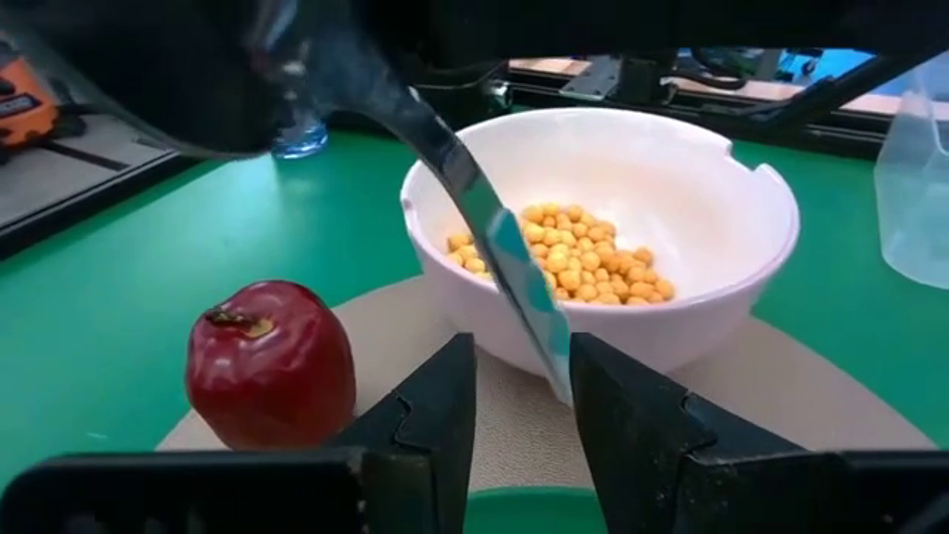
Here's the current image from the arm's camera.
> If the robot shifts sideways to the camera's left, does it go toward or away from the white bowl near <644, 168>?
Away from.
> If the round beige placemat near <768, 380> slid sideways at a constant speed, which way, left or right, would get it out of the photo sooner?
Right.
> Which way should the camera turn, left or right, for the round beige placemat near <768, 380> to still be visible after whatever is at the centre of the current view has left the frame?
Right.
